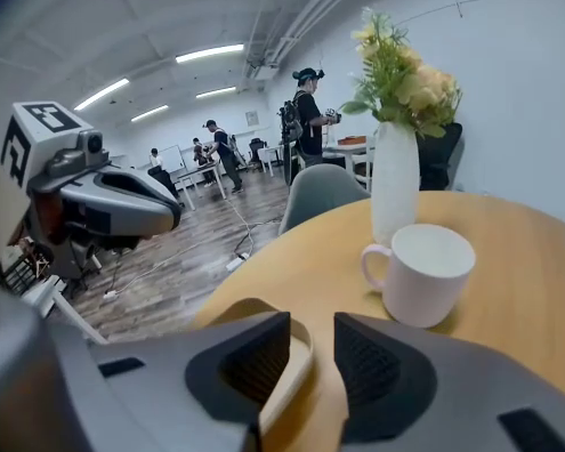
* **deeper object, the mug at <425, 272> vs point <193, 217>:** point <193, 217>
* **camera depth of point <301, 121>:** 154 cm
* **greater camera distance (point <385, 146>, point <285, 94>):** point <285, 94>
* **point <263, 204> observed depth:** 291 cm
* **line length the mug at <425, 272> to point <193, 217>:** 353 cm
